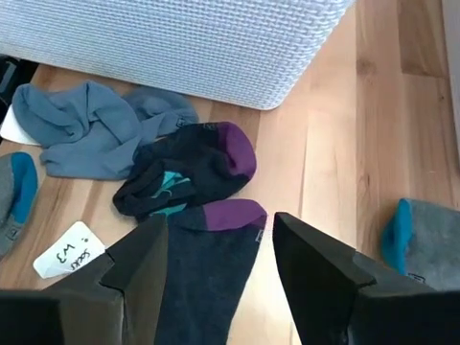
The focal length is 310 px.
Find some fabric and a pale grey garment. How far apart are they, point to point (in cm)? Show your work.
Fabric: pixel (89, 126), depth ≈ 27.3 cm
Pale grey garment: pixel (448, 245), depth ≈ 23.0 cm
Offset in the image plane ≈ 29.8 cm
Depth offset = 27.3 - 23.0 = 4.3 cm
Distance = √(offset in the image plane² + depth offset²) = √(29.8² + 4.3²) = 30.1 cm
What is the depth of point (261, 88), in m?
0.252
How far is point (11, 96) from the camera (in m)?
0.287
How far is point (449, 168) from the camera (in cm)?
26.4
